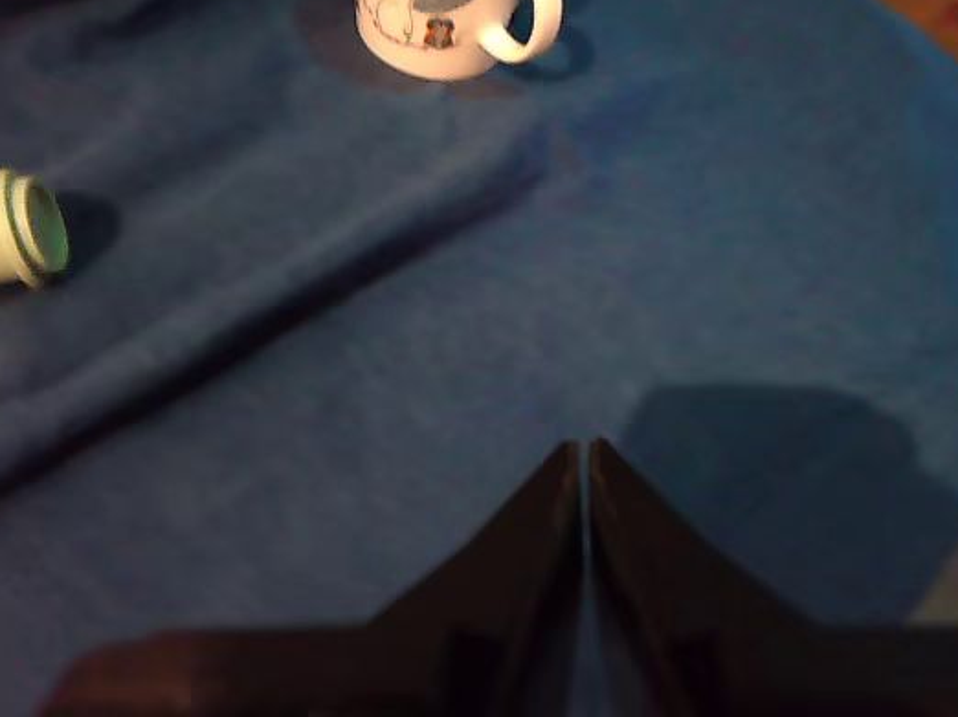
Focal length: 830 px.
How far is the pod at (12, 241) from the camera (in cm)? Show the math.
Physical size ≈ 3.4 cm
Opposite edges: (12, 171), (12, 283)
Apparent size = 283 - 171 = 112 px
Depth = focal length · physical size / apparent size = 830 · 3.4 / 112 = 25.2 cm
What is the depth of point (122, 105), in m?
0.313
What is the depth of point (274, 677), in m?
0.055
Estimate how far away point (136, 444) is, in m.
0.238
